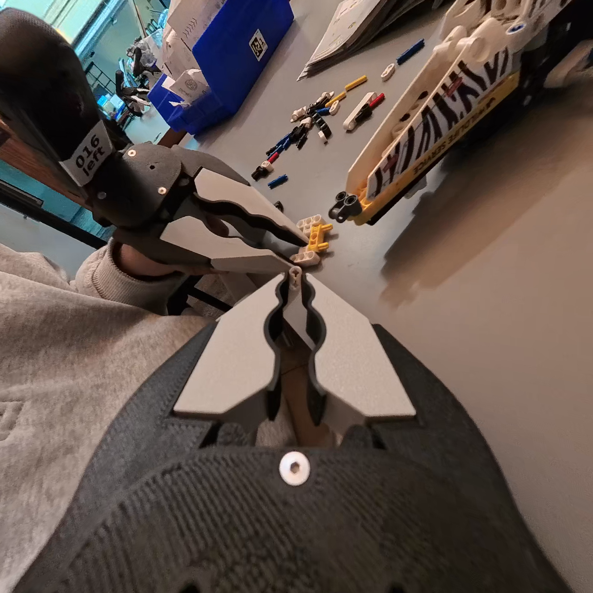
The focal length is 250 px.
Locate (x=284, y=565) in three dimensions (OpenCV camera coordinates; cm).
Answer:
(-0.2, 4.2, 3.9)

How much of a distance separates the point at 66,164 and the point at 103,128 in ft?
0.121

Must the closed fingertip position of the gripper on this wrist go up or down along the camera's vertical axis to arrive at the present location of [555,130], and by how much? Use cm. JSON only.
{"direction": "up", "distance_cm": 7.1}

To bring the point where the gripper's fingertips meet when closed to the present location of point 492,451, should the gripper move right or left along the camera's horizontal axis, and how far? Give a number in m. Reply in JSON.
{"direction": "right", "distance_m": 0.072}

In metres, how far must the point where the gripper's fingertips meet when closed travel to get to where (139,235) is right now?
0.118

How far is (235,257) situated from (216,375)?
11.6 centimetres

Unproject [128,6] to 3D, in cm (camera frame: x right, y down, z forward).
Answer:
(-271.2, -468.4, 402.0)

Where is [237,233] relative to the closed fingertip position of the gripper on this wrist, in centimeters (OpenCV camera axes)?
(-6.4, -5.4, 11.9)

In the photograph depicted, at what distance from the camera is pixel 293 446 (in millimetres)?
185

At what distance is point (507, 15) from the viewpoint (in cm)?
11.6

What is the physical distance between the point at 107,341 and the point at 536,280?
0.287 m

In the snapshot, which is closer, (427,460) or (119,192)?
(427,460)

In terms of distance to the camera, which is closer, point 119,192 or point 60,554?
point 60,554

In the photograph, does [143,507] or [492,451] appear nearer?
[143,507]

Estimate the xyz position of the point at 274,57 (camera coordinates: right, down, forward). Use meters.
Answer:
(-0.042, -0.458, 0.477)

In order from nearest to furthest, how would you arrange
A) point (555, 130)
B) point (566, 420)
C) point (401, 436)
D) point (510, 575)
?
point (510, 575)
point (401, 436)
point (566, 420)
point (555, 130)

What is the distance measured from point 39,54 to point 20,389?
179 millimetres

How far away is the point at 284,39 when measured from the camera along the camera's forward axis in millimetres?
492

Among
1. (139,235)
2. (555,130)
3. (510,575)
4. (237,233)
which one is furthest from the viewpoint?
(237,233)

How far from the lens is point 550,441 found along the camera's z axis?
0.085 m

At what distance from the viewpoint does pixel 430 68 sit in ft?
0.404

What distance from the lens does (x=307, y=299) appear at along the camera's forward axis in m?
0.127

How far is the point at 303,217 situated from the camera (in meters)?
0.217

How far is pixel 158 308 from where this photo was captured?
29.8 cm

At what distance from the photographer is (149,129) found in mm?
858

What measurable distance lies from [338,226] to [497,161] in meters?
0.097

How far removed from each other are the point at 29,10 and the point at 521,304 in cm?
680.4
